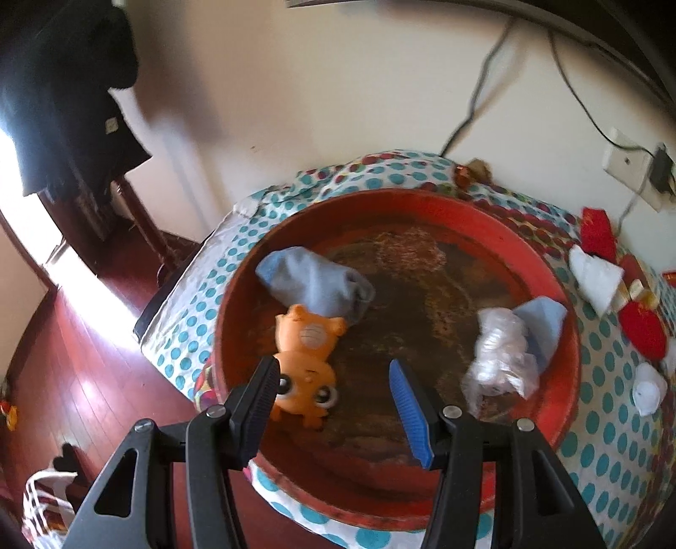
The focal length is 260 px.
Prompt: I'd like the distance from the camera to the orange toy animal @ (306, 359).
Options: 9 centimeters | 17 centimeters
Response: 17 centimeters

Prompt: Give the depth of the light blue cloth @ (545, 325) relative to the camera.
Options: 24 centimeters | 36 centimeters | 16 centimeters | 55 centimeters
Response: 16 centimeters

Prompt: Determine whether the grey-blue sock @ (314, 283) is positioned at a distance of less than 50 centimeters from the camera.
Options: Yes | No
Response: Yes

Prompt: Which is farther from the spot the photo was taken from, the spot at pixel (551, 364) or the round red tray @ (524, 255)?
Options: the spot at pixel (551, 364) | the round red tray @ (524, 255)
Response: the round red tray @ (524, 255)

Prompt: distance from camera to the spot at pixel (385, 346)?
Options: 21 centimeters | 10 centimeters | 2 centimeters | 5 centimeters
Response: 21 centimeters

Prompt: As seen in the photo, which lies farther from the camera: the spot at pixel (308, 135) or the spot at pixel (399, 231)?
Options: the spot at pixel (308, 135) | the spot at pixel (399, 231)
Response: the spot at pixel (308, 135)

